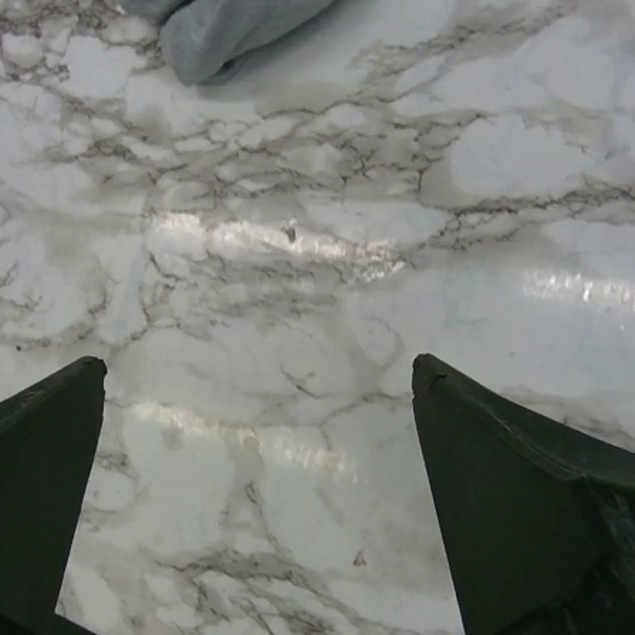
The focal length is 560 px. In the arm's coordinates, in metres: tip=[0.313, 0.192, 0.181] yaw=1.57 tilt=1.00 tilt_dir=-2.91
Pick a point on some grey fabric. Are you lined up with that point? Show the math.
Grey fabric: at (219, 6)
Spot straight below the gripper: (367, 357)
Gap right in the picture ~ -0.056 m
Gap up in the picture ~ 0.172 m
Picture right, in the arm's axes = (cos(yaw), sin(yaw)) = (cos(1.57), sin(1.57)) = (0.001, 1.000)
Picture up, in the arm's axes = (-sin(yaw), cos(yaw)) = (-1.000, 0.001)
Move = gap right * picture right + gap up * picture up = -0.056 * (0.001, 1.000) + 0.172 * (-1.000, 0.001) = (-0.172, -0.056) m
Goal = tip + move = (0.313, 0.192) + (-0.172, -0.056) = (0.141, 0.136) m
Distance to move = sqrt((-0.172)**2 + (-0.056)**2) = 0.181 m
Lined up (within 0.02 m)? 0.181 >= 0.02, so no
